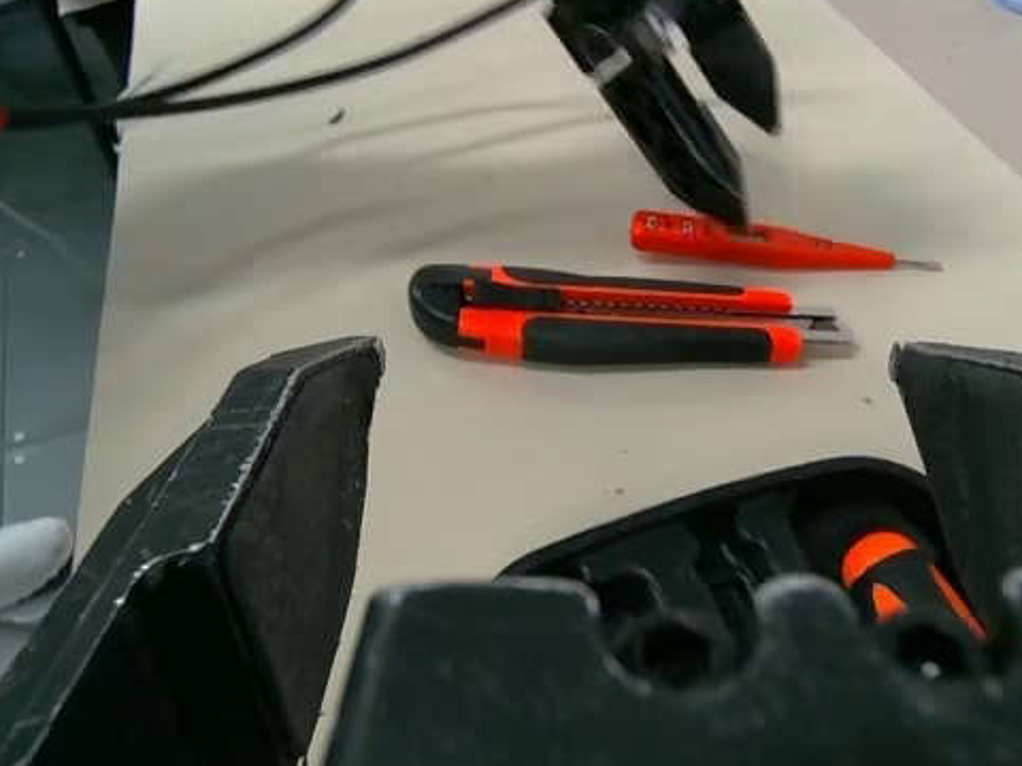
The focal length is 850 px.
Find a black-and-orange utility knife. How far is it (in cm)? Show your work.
Pixel: (524, 313)
Endpoints: (412, 305), (853, 342)
Span in pixels = √((853 - 412)² + (342 - 305)²) = 443 px
Real span ≈ 15.4 cm
Distance from the camera = focal length × real span / span in pixels = 850 × 15.4 / 443 = 29.5 cm
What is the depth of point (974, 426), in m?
0.085
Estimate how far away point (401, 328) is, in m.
0.300
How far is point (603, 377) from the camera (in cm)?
28.5
